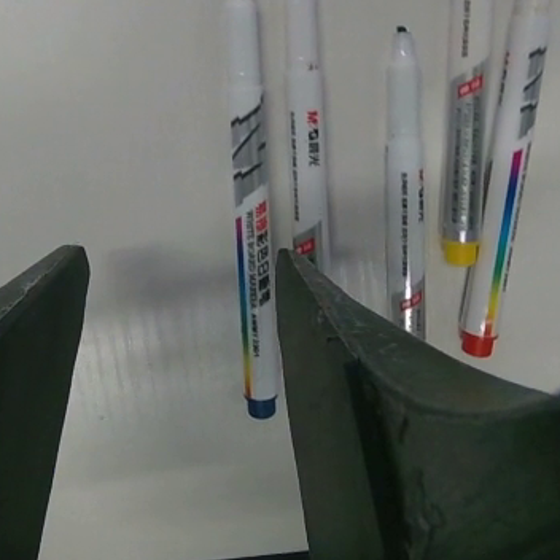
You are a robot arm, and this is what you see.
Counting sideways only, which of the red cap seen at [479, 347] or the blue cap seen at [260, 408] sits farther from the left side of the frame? the red cap
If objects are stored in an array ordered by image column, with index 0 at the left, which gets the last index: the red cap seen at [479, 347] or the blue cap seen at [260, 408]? the red cap
